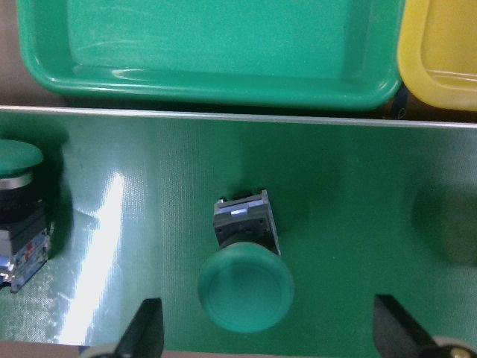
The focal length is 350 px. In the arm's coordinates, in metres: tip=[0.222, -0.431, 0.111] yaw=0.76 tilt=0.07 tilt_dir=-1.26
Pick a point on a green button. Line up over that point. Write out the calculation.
Green button: pixel (246, 283)
Where the gripper would land: (265, 303)
Gap right in the picture ≈ -0.008 m
Gap up in the picture ≈ 0.017 m
Picture right, in the arm's axes = (cos(yaw), sin(yaw)) = (cos(0.76), sin(0.76)) = (0.725, 0.689)
Picture up, in the arm's axes = (-sin(yaw), cos(yaw)) = (-0.689, 0.725)
Move = gap right × picture right + gap up × picture up = -0.008 × (0.725, 0.689) + 0.017 × (-0.689, 0.725) = (-0.018, 0.007) m
New position = tip + move = (0.222, -0.431) + (-0.018, 0.007) = (0.204, -0.424) m
Length of the move = √((-0.018)² + 0.007²) = 0.019 m
Lined up already (within 0.02 m)? 0.019 < 0.02, so yes
